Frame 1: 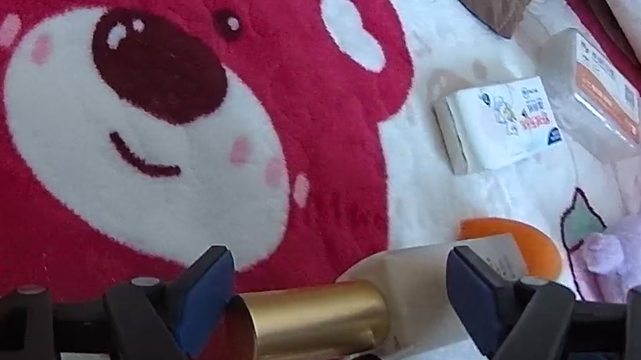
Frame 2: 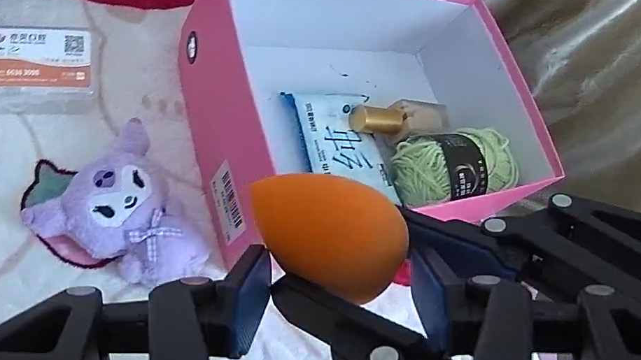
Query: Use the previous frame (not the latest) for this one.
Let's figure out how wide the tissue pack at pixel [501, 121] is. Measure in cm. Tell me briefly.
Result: Somewhere near 4.3 centimeters.
